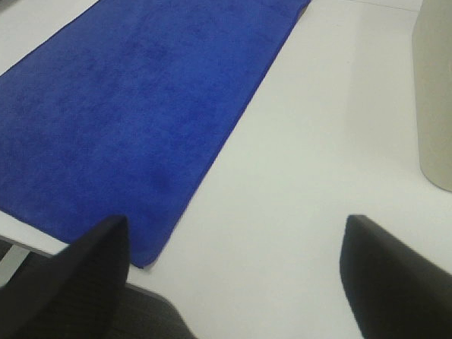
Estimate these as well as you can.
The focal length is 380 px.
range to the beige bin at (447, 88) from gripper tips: 34.5 cm
